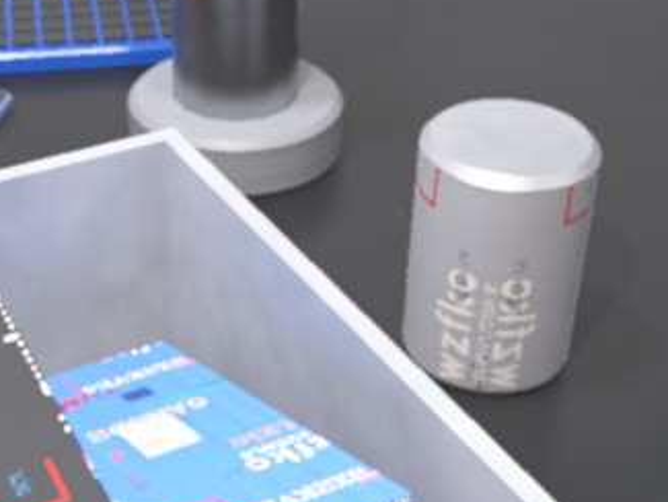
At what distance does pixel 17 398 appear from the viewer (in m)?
0.383

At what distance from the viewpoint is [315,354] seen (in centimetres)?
47.2

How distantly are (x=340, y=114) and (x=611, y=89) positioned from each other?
198 millimetres

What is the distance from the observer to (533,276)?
0.571m

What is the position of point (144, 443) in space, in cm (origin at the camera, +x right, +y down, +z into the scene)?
(-6.0, 6.1, 43.1)

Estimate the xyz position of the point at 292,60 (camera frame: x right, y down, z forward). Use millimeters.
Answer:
(-22, -102, 737)

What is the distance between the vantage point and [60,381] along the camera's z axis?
494 mm

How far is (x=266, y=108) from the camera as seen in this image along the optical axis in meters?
0.734

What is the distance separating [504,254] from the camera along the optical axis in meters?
0.563

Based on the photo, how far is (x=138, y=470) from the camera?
413 millimetres

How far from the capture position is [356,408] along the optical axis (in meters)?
0.456
